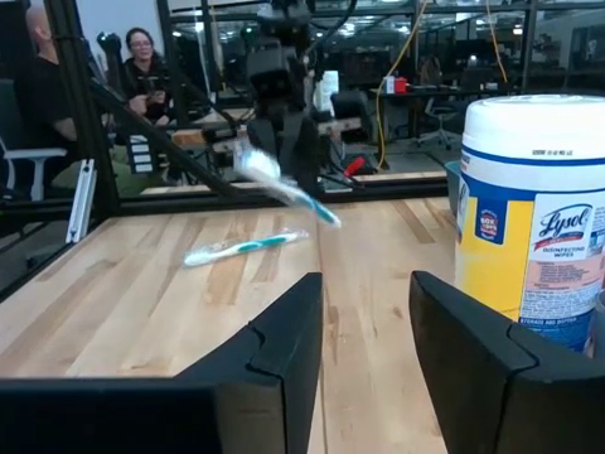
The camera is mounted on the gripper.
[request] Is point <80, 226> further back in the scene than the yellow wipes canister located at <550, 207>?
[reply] Yes
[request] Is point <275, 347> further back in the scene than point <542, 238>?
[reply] No
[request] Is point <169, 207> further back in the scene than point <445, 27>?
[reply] No
